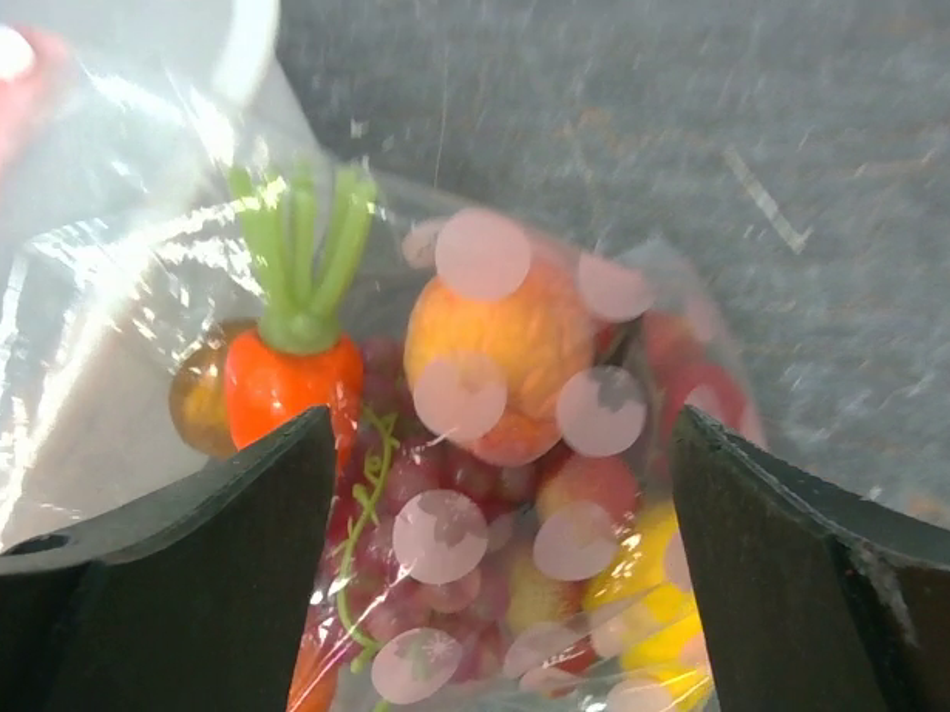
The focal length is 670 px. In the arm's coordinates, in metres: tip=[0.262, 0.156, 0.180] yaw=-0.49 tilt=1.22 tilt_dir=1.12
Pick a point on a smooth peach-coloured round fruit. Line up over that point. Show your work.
Smooth peach-coloured round fruit: pixel (522, 332)
Spot straight below the gripper: (519, 450)
Offset right in the picture ≈ 0.002 m
Offset up in the picture ≈ 0.030 m
Picture right, in the arm's axes = (cos(yaw), sin(yaw)) = (cos(-0.49), sin(-0.49)) = (0.882, -0.471)
Picture up, in the arm's axes = (-sin(yaw), cos(yaw)) = (0.471, 0.882)
Move = offset right × picture right + offset up × picture up = 0.002 × (0.882, -0.471) + 0.030 × (0.471, 0.882) = (0.016, 0.026) m
Goal = tip + move = (0.262, 0.156) + (0.016, 0.026) = (0.278, 0.182) m
Distance to move = √(0.016² + 0.026²) = 0.031 m
Lined up already (within 0.02 m)? 0.031 ≥ 0.02, so no
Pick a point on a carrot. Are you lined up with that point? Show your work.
Carrot: pixel (295, 371)
Spot straight below the gripper: (519, 450)
Offset right in the picture ≈ -0.064 m
Offset up in the picture ≈ 0.022 m
Picture right, in the arm's axes = (cos(yaw), sin(yaw)) = (cos(-0.49), sin(-0.49)) = (0.882, -0.471)
Picture up, in the arm's axes = (-sin(yaw), cos(yaw)) = (0.471, 0.882)
Move = offset right × picture right + offset up × picture up = -0.064 × (0.882, -0.471) + 0.022 × (0.471, 0.882) = (-0.046, 0.050) m
Goal = tip + move = (0.262, 0.156) + (-0.046, 0.050) = (0.216, 0.206) m
Distance to move = √((-0.046)² + 0.050²) = 0.068 m
Lined up (within 0.02 m)? 0.068 ≥ 0.02, so no
